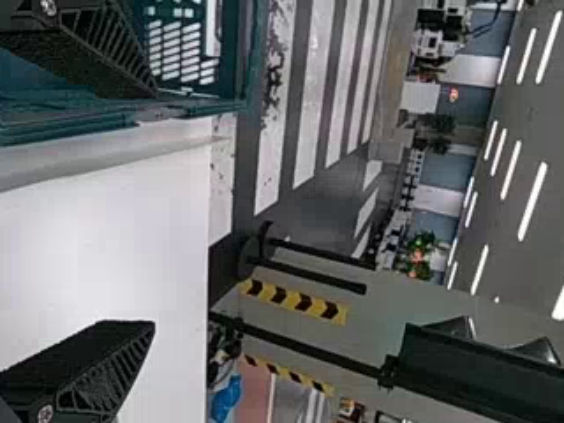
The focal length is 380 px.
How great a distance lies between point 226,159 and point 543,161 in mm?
5503

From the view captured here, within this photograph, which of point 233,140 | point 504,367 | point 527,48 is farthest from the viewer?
point 527,48

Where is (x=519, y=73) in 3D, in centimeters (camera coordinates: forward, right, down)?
(938.6, 604.9, -353.9)

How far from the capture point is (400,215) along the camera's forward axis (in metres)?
12.12

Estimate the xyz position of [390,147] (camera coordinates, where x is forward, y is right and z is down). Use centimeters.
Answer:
(649.5, 187.0, -111.0)

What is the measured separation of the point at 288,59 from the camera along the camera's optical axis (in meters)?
2.69

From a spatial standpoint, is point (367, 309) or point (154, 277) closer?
point (154, 277)

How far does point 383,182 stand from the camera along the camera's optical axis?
9462mm

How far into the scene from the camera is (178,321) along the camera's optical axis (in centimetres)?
71.0

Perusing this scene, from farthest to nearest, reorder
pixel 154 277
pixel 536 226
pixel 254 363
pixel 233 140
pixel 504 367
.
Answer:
1. pixel 536 226
2. pixel 254 363
3. pixel 233 140
4. pixel 504 367
5. pixel 154 277

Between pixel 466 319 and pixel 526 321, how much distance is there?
1136 millimetres

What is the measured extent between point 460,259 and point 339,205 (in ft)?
23.72

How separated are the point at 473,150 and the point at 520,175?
731.7 cm

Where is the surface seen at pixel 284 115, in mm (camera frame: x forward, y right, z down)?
(2851, 23, -718)

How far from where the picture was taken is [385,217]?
1118.7 centimetres

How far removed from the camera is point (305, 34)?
286.4cm

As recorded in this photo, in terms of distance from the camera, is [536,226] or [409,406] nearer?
[409,406]

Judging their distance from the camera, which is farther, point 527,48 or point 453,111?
point 453,111

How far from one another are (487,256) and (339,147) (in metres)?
5.25

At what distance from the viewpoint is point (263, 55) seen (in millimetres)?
2347

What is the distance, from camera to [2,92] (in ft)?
1.14

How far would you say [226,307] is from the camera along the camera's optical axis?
8.907 ft

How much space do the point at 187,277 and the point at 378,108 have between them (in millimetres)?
6194
